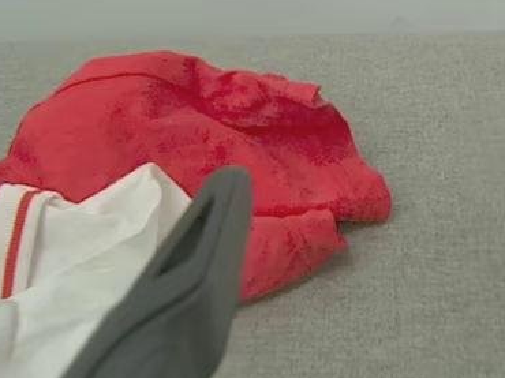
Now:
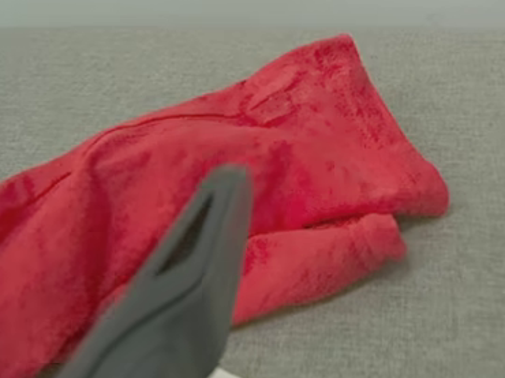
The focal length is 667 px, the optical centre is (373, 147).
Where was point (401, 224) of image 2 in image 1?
[343, 226]
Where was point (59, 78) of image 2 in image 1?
[12, 92]
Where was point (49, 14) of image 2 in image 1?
[12, 30]
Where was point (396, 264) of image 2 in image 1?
[339, 265]
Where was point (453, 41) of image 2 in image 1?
[407, 46]
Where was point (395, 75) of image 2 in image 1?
[347, 81]
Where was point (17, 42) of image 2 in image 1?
out of view
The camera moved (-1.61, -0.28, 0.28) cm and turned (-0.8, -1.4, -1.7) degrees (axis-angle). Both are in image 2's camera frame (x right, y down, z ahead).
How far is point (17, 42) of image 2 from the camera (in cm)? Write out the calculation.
Match in image 1: out of view, so can't triangulate
Estimated depth ≈ 42.6 cm
